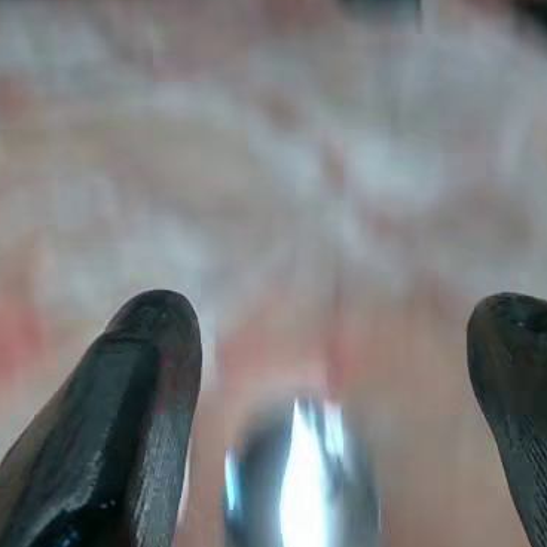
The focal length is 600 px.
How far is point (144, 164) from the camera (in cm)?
30.3
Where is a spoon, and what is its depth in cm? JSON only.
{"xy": [300, 500], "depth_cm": 15.9}
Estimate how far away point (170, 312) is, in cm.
8.7
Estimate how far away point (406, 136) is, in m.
0.322
